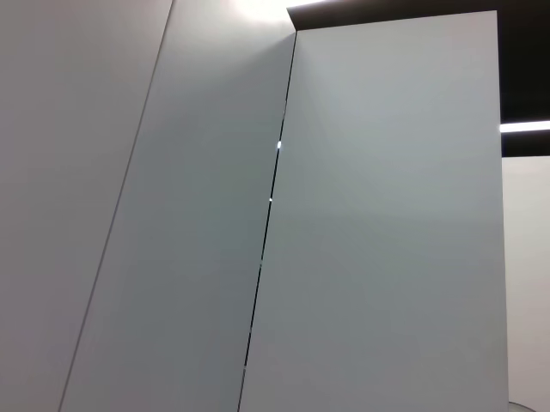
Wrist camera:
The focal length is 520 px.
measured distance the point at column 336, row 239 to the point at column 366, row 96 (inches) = 12.3
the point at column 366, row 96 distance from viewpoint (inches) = 41.8
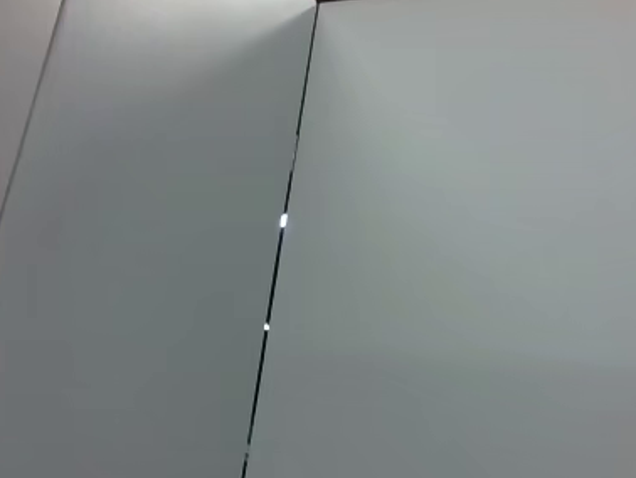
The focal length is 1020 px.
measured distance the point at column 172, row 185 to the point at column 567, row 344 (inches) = 14.9
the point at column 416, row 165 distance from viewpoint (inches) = 42.5
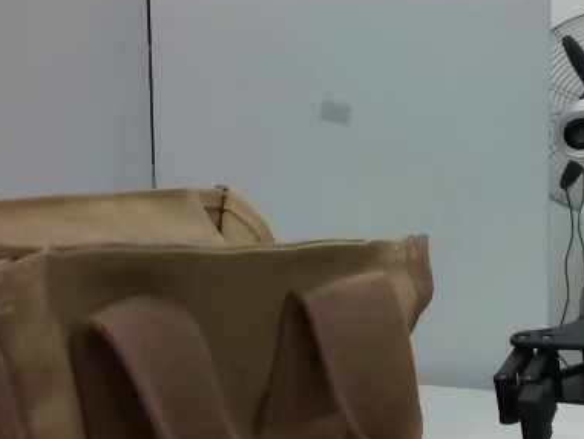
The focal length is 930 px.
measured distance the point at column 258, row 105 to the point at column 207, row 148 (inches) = 2.8
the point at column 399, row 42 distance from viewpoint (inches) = 35.7
